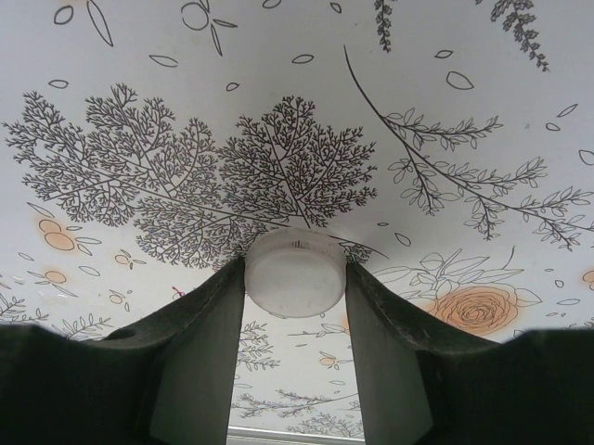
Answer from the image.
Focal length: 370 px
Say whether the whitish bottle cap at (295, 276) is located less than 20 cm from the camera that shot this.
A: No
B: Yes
B: Yes
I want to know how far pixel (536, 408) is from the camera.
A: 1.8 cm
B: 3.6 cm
B: 3.6 cm
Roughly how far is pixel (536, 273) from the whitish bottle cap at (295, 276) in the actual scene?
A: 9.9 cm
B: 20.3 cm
A: 9.9 cm
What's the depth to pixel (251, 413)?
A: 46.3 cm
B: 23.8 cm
B: 23.8 cm
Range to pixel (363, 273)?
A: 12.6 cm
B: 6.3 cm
A: 12.6 cm
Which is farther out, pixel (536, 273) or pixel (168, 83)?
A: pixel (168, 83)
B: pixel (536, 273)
B: pixel (536, 273)
